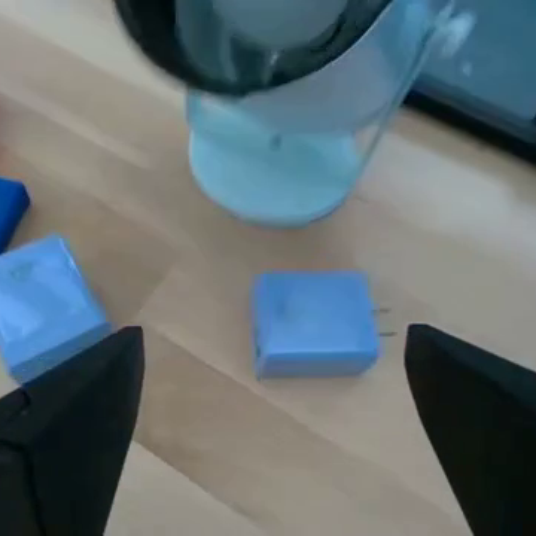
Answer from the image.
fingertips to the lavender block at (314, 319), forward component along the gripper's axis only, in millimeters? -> Approx. 104 millimeters
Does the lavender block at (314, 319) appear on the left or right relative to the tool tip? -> Right
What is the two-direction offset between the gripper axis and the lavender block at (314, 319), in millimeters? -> Right 26 millimeters, down 46 millimeters
